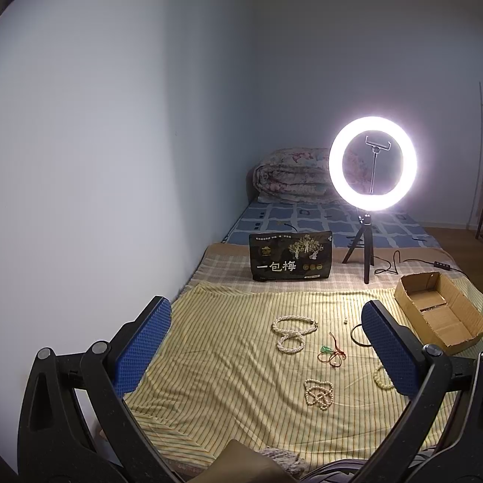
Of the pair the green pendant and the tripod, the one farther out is the tripod.
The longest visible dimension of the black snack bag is 24 centimeters.
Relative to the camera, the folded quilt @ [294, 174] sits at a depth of 135 centimeters.
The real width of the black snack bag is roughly 14 centimeters.
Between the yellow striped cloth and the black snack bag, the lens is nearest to the yellow striped cloth.
